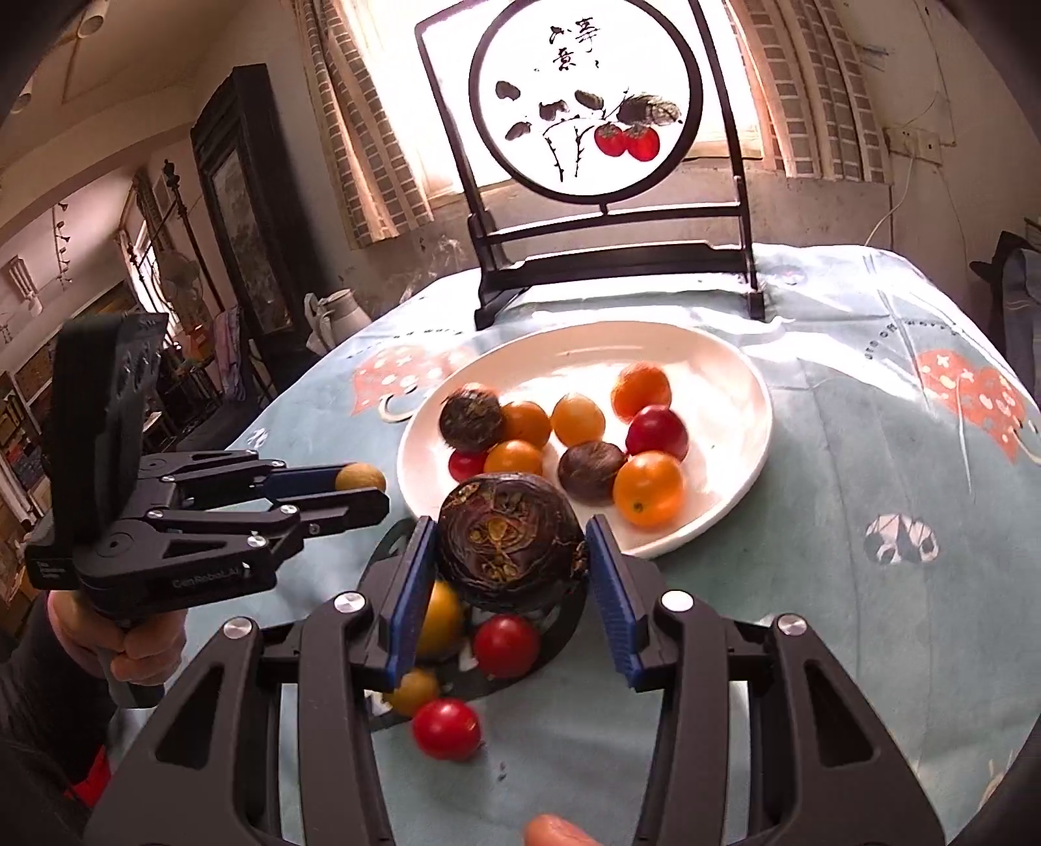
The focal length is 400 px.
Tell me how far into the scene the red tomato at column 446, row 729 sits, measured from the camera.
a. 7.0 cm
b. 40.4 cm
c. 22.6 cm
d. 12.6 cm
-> d
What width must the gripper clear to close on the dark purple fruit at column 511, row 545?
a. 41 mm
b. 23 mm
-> a
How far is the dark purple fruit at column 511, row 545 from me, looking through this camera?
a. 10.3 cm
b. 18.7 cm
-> a
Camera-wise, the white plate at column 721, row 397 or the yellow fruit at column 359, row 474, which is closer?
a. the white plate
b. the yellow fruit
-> b
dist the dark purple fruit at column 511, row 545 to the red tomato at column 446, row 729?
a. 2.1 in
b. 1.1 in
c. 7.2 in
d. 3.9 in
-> d
